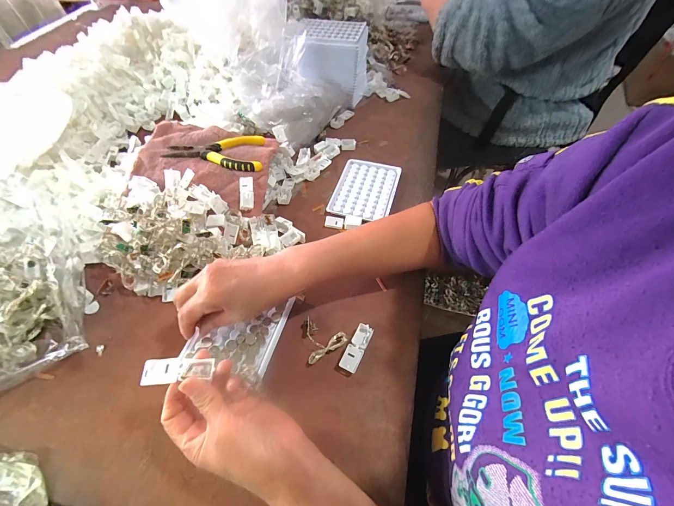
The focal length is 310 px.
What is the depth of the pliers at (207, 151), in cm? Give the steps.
Edges: (172, 146), (262, 145)
Physical size across the line of sight ≈ 14.5 cm
Size in the image = sqrt((262 - 172)^2 + (146 - 145)^2) = 90 px
Depth = focal length * physical size / size in the image = 310 * 14.5 / 90 = 49.9 cm
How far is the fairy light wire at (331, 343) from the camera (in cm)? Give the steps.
Edges: (309, 316), (309, 365)
Physical size across the line of sight ≈ 5.8 cm
Size in the image = 365 - 316 = 49 px
Depth = focal length * physical size / size in the image = 310 * 5.8 / 49 = 36.7 cm
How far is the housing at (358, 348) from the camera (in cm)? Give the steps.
Edges: (368, 324), (345, 371)
Physical size across the line of sight ≈ 6.0 cm
Size in the image = sqrt((368 - 345)^2 + (371 - 324)^2) = 52 px
Depth = focal length * physical size / size in the image = 310 * 6.0 / 52 = 35.8 cm
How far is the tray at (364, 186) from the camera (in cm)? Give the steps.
Edges: (335, 186), (394, 196)
Physical size across the line of sight ≈ 9.7 cm
Size in the image = sqrt((394 - 335)^2 + (196 - 186)^2) = 60 px
Depth = focal length * physical size / size in the image = 310 * 9.7 / 60 = 50.1 cm
